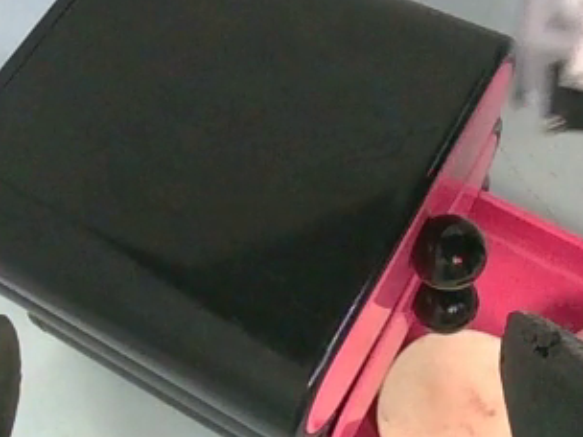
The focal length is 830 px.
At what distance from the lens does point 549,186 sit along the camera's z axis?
51.0 centimetres

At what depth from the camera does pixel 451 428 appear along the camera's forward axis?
417 millimetres

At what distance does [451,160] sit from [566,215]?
0.206m

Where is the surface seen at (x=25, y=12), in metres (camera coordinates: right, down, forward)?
(-0.205, -0.159, 0.632)

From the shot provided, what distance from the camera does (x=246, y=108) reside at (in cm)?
34.4

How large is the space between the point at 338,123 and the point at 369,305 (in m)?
0.077

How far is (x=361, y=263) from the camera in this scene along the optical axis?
0.307 m

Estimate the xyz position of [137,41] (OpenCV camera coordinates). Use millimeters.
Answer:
(-69, -79, 365)

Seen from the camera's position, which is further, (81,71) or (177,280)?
(81,71)

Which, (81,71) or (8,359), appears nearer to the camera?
(8,359)

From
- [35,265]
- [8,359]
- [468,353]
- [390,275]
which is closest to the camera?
[8,359]

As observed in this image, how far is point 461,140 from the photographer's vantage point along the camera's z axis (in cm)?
32.9

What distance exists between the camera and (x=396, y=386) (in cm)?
42.9

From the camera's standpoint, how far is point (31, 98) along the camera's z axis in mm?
357

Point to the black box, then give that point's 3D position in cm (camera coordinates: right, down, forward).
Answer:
[196,152], at (-3.9, -2.7, 33.7)

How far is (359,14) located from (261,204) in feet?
0.324

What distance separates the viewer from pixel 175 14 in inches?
14.57

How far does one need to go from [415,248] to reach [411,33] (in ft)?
0.303
